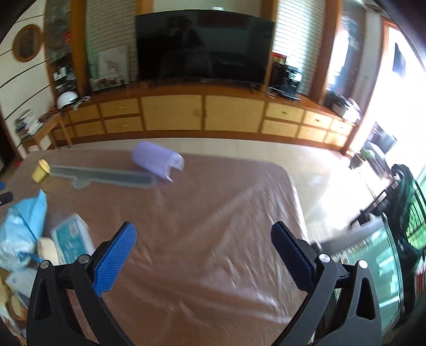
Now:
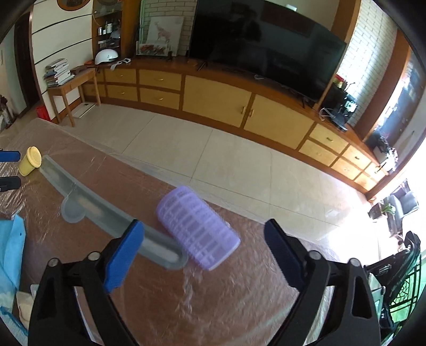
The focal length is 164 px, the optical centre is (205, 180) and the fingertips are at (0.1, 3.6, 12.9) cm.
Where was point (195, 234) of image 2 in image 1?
[154, 159]
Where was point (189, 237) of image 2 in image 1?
[152, 161]
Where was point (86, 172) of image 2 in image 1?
[84, 161]
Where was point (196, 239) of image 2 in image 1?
[156, 160]
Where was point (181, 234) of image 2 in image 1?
[148, 162]
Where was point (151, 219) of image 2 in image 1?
[131, 165]
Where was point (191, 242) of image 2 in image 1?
[154, 164]
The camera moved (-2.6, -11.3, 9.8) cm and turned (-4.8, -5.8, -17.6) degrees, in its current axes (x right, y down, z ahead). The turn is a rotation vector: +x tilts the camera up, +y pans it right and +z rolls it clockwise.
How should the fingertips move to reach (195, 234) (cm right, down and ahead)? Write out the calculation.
In image 1: (154, 159)
Lens distortion: small
Corrected for the turn = (154, 159) rotated by (4.8, 5.8, 17.6) degrees = (181, 134)
Parallax in y = 134 − 234 = -100 px
Pixels from centre = 134 − 180 = -46 px
Depth = (focal length × move down − pixels from centre × move ahead) ÷ parallax = (164 × (-11.3) − (-46) × 9.8) ÷ (-100) = (-1853.2 − (-450.8)) ÷ (-100) = -1402.4 ÷ (-100) = 14.0 cm
Right of the camera ≈ -0.9 cm
Down from the camera ≈ 4.8 cm
Offset = (right, down, depth) − fingertips = (-0.9, 4.8, 14.0) − (0.1, 3.6, 12.9) = (-1.0, 1.2, 1.1) cm
Between the fingers? maybe
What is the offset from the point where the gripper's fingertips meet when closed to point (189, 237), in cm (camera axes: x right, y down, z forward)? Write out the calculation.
In image 1: (152, 161)
Lens distortion: small
Corrected for the turn = (152, 161) rotated by (4.8, 5.8, 17.6) degrees = (179, 135)
Parallax in y = 135 − 237 = -102 px
Pixels from centre = 135 − 180 = -45 px
Depth = (focal length × move down − pixels from centre × move ahead) ÷ parallax = (164 × (-11.3) − (-45) × 9.8) ÷ (-102) = (-1853.2 − (-441)) ÷ (-102) = -1412.2 ÷ (-102) = 13.8 cm
Right of the camera ≈ -1.4 cm
Down from the camera ≈ 5.0 cm
Offset = (right, down, depth) − fingertips = (-1.4, 5.0, 13.8) − (0.1, 3.6, 12.9) = (-1.5, 1.4, 0.9) cm
Between the fingers? maybe
